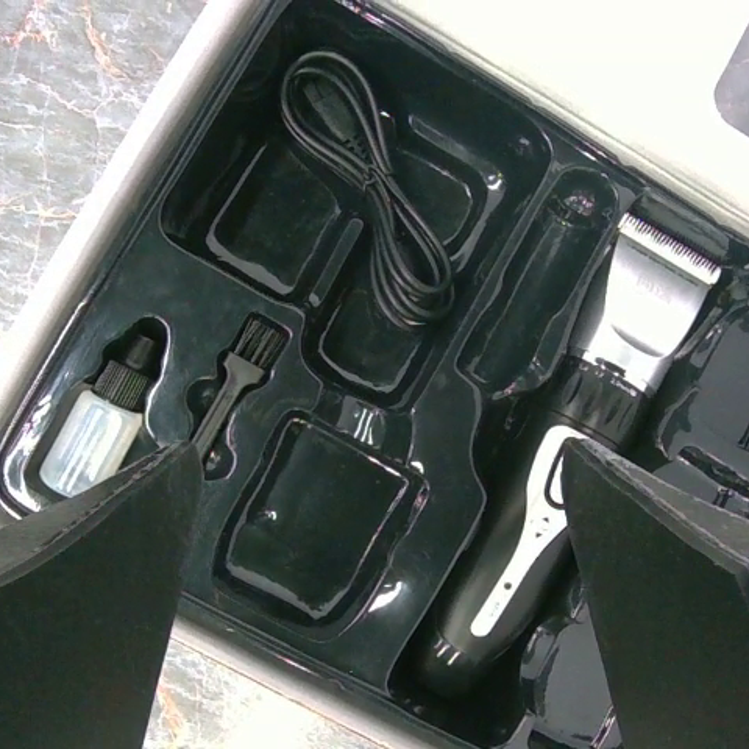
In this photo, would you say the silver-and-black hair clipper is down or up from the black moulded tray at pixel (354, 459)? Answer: up
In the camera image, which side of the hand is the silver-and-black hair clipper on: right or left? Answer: right
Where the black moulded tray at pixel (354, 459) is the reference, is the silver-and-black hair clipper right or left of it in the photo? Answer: right
